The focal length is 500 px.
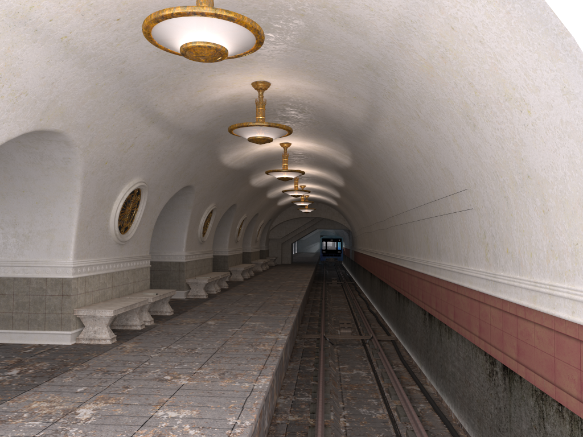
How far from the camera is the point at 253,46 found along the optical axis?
4.39m

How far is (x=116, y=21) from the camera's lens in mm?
5100

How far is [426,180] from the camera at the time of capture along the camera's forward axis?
769cm

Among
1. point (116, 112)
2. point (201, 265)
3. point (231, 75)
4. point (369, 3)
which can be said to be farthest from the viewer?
point (201, 265)

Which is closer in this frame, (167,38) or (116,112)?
(167,38)

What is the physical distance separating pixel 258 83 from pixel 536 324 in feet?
17.1

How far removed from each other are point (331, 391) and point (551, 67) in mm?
6777

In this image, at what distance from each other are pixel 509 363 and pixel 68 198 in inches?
242

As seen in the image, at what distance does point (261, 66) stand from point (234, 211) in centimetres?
1203

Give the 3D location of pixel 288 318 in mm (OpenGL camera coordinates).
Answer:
(-62, -1999, -10045)

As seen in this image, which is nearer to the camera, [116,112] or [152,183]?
[116,112]

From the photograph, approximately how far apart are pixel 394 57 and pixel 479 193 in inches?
68.9

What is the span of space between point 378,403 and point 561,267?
208 inches

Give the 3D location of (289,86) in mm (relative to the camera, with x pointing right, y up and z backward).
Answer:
(-31, 2082, -7943)

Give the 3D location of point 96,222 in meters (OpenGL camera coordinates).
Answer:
(-3.13, -0.06, -8.10)

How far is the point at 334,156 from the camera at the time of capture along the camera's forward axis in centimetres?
1306

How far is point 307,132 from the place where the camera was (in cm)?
1122

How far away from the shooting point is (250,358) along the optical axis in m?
6.66

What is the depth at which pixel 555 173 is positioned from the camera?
3.75 m

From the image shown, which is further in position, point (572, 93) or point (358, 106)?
point (358, 106)

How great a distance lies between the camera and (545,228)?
4132 mm

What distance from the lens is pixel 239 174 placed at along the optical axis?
15.0 metres

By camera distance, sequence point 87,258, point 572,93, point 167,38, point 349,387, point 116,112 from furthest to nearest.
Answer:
1. point 349,387
2. point 87,258
3. point 116,112
4. point 167,38
5. point 572,93
